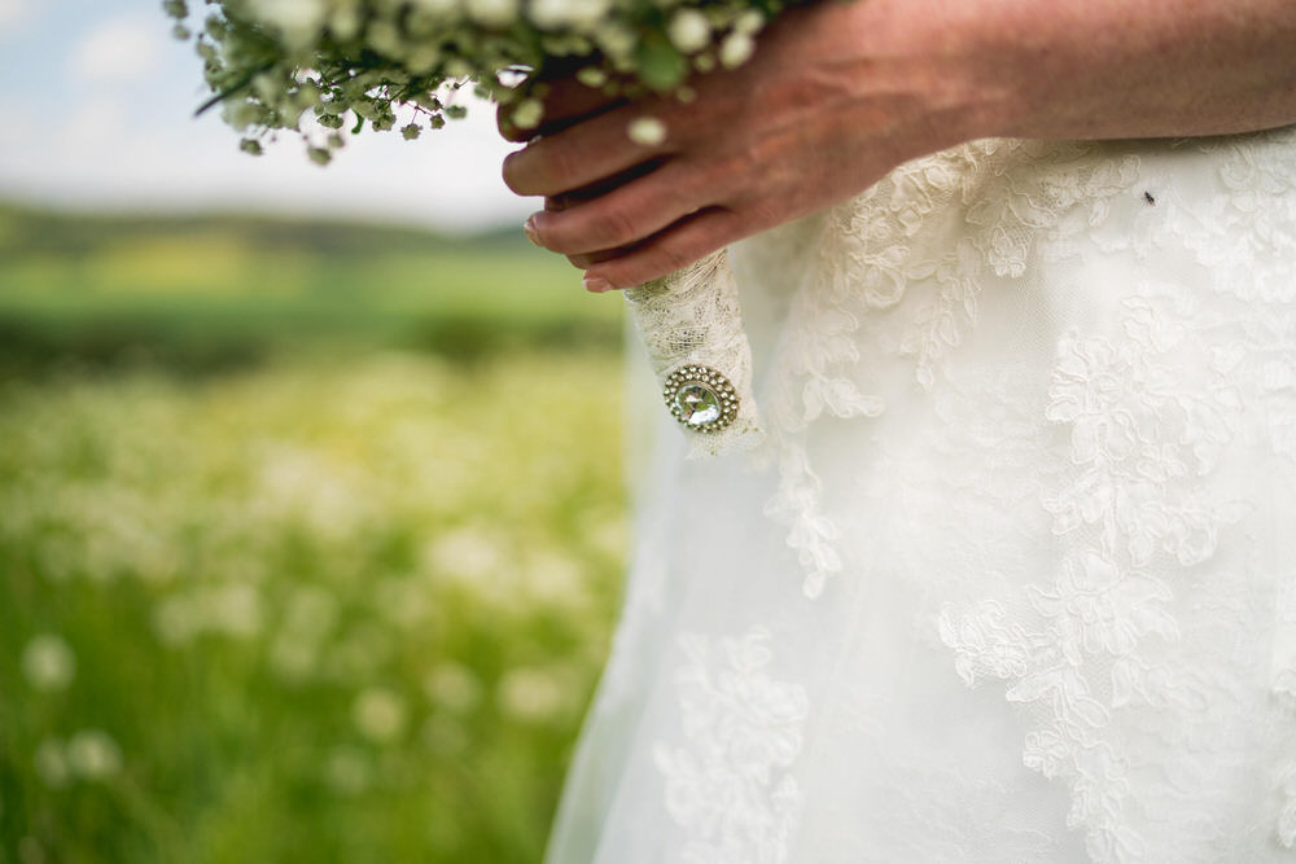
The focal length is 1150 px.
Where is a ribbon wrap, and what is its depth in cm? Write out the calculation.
Position in the image: (701, 342)
Edges: (675, 272), (732, 451)
Size in pixels = √((732 - 675)² + (451 - 272)²) = 188 px
Actual size ≈ 7.0 cm
Depth = focal length · actual size / size in pixels = 1150 · 7.0 / 188 = 42.8 cm
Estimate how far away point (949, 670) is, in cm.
43.0
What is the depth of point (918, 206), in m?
0.43
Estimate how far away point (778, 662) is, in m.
0.47
